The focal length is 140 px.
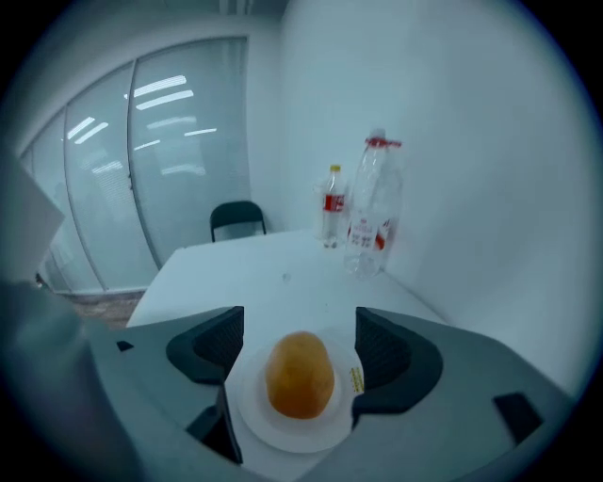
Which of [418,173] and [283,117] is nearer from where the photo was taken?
[418,173]

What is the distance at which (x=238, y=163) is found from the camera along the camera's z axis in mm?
1134

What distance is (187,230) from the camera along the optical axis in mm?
1183

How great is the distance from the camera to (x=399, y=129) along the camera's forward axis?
0.20 meters

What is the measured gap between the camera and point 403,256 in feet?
0.92

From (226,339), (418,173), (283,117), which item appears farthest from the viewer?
(283,117)

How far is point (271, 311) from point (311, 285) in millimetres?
106

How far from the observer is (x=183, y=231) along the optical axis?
1.17 meters

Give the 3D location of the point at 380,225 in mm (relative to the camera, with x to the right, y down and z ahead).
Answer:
(166, -28, 278)

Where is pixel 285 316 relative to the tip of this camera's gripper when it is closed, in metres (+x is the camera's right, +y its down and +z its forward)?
(-0.021, 0.088, 0.130)

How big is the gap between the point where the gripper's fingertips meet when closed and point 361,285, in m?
0.25

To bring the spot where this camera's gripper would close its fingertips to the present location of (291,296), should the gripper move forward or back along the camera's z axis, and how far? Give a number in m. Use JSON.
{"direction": "forward", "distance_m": 0.178}

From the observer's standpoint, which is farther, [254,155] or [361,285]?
[254,155]

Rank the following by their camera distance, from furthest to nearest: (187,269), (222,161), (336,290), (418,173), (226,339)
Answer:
1. (222,161)
2. (187,269)
3. (336,290)
4. (418,173)
5. (226,339)

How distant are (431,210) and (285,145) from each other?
92.0 centimetres

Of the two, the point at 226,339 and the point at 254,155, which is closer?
the point at 226,339

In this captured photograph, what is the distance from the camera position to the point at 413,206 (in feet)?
0.77

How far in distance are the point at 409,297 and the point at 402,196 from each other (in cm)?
22.1

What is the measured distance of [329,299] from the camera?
10.76 inches

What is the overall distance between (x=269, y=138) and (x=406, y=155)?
1.25 meters

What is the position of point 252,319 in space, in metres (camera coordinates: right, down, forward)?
(-0.087, 0.145, 0.227)

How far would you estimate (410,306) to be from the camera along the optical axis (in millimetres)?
238

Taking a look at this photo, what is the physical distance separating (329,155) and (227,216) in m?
1.05

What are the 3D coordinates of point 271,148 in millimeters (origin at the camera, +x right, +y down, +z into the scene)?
(-267, -811, 1141)

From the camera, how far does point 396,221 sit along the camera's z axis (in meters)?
0.28

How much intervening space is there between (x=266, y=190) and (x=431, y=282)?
1317mm

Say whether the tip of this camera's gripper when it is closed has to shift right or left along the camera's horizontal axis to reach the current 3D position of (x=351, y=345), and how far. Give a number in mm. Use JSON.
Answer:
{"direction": "right", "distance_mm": 84}
